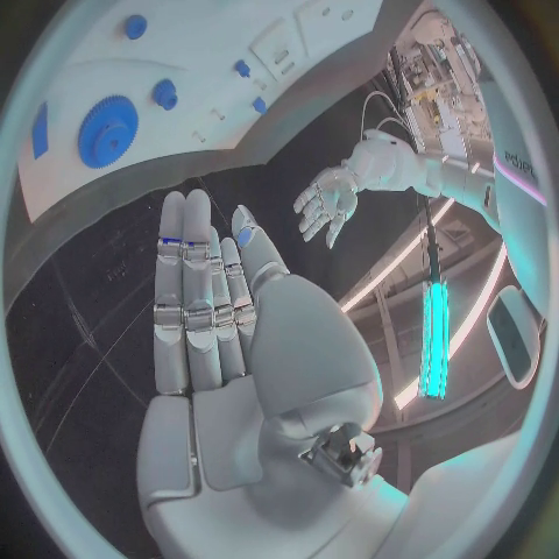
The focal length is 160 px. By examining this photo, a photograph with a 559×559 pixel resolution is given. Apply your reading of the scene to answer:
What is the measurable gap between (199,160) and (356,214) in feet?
3.875

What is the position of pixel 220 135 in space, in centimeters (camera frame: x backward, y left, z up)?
(-24.9, 10.5, 22.7)

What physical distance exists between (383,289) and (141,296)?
366.4 centimetres

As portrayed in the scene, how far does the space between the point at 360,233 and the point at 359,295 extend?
1499mm

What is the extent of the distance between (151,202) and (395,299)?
12.129 feet

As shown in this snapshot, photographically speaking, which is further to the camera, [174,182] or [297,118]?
[297,118]

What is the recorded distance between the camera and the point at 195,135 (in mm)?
192

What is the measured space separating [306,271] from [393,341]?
6.266 feet

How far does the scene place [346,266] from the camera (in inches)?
49.55

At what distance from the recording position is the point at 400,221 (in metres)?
1.177

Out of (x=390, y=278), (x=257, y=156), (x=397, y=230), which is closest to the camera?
(x=257, y=156)

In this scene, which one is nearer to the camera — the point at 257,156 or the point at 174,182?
the point at 174,182

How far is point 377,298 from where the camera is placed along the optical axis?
2600 millimetres

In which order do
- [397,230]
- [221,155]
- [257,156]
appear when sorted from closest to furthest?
1. [221,155]
2. [257,156]
3. [397,230]

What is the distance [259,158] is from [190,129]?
1.602 ft

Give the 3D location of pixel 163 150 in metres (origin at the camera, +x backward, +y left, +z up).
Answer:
(-0.163, 0.159, 0.148)

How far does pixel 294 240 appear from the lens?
1125mm

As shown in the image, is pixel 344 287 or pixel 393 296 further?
pixel 393 296

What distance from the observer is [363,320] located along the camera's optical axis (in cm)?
274.1

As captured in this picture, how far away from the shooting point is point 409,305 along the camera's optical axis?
2.351 metres

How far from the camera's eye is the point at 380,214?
1132mm

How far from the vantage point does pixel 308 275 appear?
123.9 cm

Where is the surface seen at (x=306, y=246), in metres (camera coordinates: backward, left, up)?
(-1.150, -0.243, 0.199)
